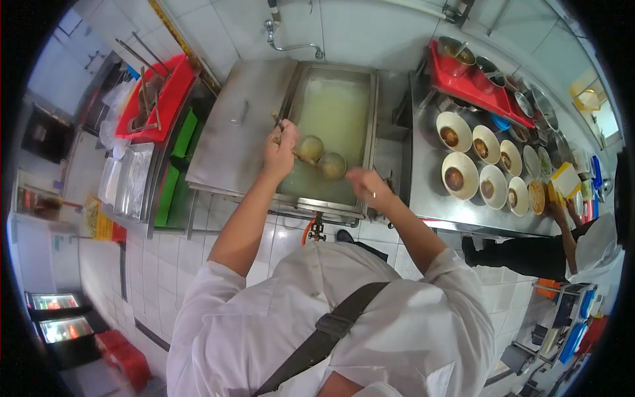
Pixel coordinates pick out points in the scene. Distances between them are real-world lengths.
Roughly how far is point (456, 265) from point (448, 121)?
511mm

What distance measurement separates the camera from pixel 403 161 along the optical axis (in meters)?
0.743

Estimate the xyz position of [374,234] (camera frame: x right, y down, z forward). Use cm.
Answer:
(37.0, 24.3, 132.0)

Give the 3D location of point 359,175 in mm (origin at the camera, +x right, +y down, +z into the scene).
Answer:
(101, -56, 501)

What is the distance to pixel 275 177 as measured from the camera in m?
0.392

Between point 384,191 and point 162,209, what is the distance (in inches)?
44.22

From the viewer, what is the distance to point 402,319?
167 millimetres

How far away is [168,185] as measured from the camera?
2.934 feet

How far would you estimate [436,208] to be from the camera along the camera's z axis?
1.917 feet

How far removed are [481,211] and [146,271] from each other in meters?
2.553

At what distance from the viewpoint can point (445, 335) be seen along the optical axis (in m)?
0.151

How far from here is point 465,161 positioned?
0.556m

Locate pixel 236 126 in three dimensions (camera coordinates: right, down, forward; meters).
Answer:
(-0.304, -0.259, 0.668)

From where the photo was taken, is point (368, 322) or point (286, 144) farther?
point (286, 144)

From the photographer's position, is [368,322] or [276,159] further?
[276,159]

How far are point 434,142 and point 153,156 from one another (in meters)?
1.150

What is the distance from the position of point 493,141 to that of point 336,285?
0.763 metres

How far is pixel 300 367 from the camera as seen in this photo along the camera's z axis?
0.471 feet

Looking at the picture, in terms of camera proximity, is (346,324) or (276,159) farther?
(276,159)

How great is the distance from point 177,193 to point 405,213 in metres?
1.120

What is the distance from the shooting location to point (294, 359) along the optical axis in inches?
6.07
